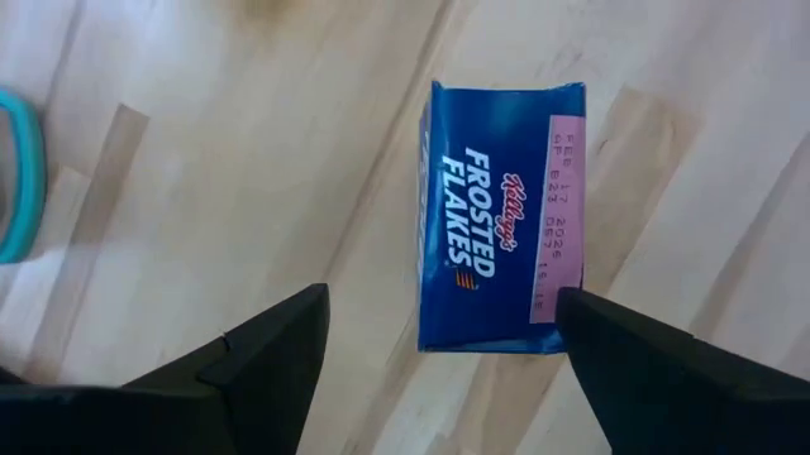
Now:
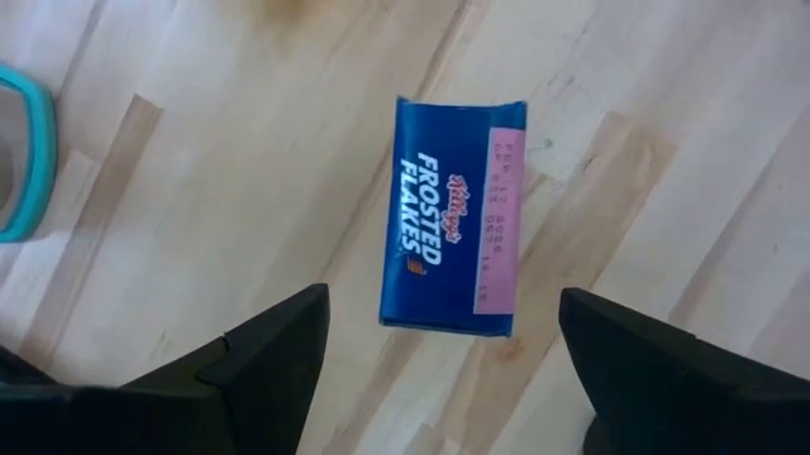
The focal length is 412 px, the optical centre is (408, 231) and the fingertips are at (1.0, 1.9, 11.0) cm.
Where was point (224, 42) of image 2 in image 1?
[207, 42]
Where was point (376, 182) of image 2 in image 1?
[372, 181]
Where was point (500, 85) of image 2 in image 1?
[501, 67]
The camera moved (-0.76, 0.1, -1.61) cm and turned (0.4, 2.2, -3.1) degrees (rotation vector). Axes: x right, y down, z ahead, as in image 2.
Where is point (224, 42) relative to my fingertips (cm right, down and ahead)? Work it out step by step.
Match in image 1: (207, 42)
Lens distortion: small
With the camera's turn undone = (207, 42) rotated by (-0.4, -2.2, 3.1) degrees = (198, 31)
Shift in x = 198 − 224 = -26 px
Pixels from centre = 198 − 408 = -210 px
Depth = (focal length × move right − pixels from centre × move ahead) / shift = (412 × (-0.76) − (-210) × (-1.61)) / (-26) = (-313.12 − 338.1) / (-26) = -651.22 / (-26) = 25.0 cm
Right of the camera ≈ -11.3 cm
Down from the camera ≈ -11.7 cm
From the fingertips = (right, down, depth) − fingertips = (-11.3, -11.7, 25.0) − (1.0, 1.9, 11.0) = (-12.3, -13.6, 14.0) cm
Between the fingers? no
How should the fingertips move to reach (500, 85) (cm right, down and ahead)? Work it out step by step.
Match in image 1: (501, 67)
Lens distortion: small
With the camera's turn undone = (501, 67) rotated by (-0.4, -2.2, 3.1) degrees = (493, 76)
Shift in y = 76 − 85 = -9 px, too small to triangulate
Depth ≈ 23.4 cm
Right of the camera = (x − centre x) × depth / focal length = (500 − 408) × 23.4 / 412 = 5.2 cm
Down from the camera = (y − centre y) × depth / focal length = (85 − 231) × 23.4 / 412 = -8.3 cm
From the fingertips = (right, down, depth) − fingertips = (5.2, -8.3, 23.4) − (1.0, 1.9, 11.0) = (4.2, -10.2, 12.4) cm
Between the fingers? no
